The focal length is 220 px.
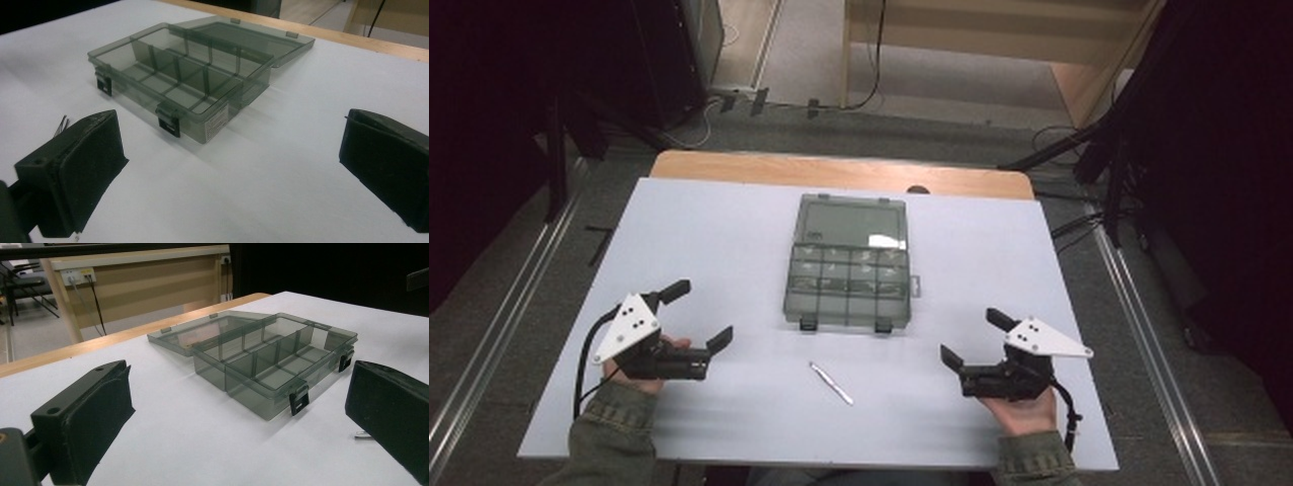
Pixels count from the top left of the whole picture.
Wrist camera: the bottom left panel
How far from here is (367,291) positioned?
746 mm

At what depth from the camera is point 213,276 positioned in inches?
70.55

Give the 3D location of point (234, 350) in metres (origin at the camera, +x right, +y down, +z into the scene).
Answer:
(0.031, -0.023, 0.345)

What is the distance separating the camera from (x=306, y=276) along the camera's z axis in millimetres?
909

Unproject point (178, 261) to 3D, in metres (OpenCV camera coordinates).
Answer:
(-0.260, -0.743, 1.579)

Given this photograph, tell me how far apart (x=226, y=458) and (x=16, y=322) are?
3516mm

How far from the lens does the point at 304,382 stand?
8.98 inches

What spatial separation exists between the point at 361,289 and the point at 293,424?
0.764m

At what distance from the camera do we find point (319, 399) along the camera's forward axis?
0.822 feet

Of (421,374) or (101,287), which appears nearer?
(421,374)

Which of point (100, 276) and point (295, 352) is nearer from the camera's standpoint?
point (295, 352)

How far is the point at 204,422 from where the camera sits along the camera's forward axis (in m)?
0.225

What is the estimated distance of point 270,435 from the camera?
20.8 cm

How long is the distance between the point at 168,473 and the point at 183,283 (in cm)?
166.7

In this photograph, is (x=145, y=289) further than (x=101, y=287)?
Yes

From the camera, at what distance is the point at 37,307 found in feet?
10.419

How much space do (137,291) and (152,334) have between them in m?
1.275
